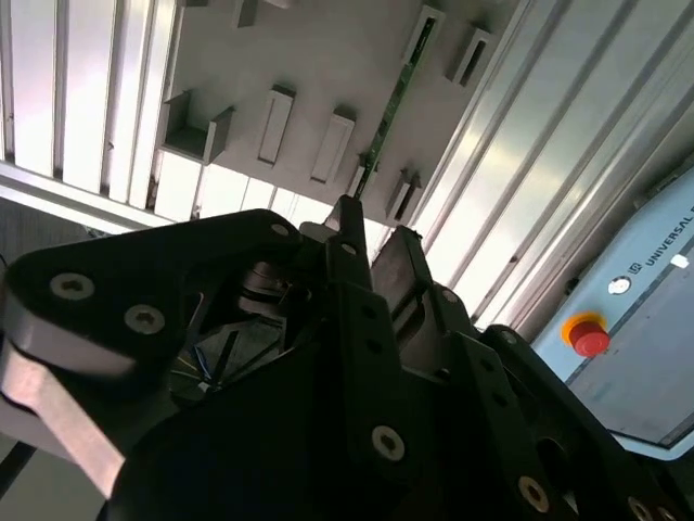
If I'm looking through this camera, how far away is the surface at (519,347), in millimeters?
119 millimeters.

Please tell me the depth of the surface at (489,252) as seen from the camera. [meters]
0.381 meters.

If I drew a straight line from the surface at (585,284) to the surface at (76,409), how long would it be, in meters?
0.372 meters.

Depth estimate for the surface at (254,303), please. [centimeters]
10.9 centimeters.

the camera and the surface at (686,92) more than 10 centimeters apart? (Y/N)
Y.

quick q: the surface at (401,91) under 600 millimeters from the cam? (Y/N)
Y.

